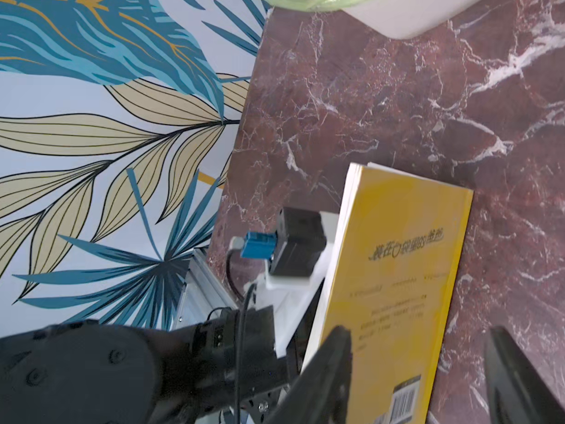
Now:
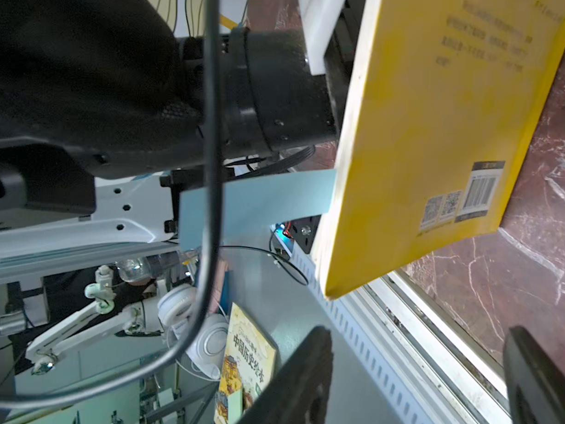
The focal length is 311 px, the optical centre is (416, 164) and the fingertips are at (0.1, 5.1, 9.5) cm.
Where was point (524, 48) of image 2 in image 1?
[421, 302]
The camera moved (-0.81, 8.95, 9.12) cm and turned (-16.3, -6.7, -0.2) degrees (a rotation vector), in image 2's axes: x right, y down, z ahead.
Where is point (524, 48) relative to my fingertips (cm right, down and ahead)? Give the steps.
Match in image 1: (421, 302)
Lens distortion: small, but non-square pixels can throw off triangulation
Depth ≈ 16.6 cm
Right of the camera ≈ 5.8 cm
Down from the camera ≈ -5.8 cm
Offset = (right, down, depth) - fingertips = (5.8, -5.8, 16.6) - (0.1, 5.1, 9.5) = (5.7, -10.9, 7.1) cm
Between the fingers? no
